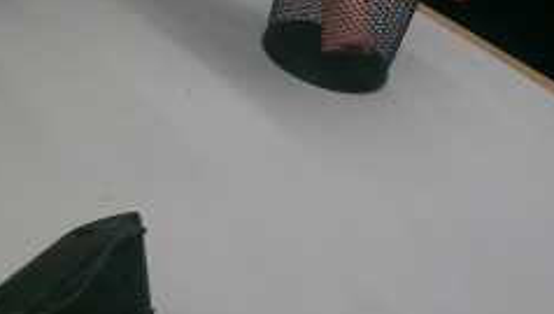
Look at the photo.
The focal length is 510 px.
please estimate depth for pixel (310, 1)
Round it.
11 in
the depth at pixel (331, 191)? Round it.
9 in
Could you check which is nearer to the camera, pixel (122, 31) or pixel (175, 101)?
pixel (175, 101)
Need depth of pixel (126, 59) from the camera. Round it.
11 in
camera to pixel (548, 96) distance pls
Round it.
15 in
how far away is pixel (480, 150) from the camera in this shot
Round it.
11 in
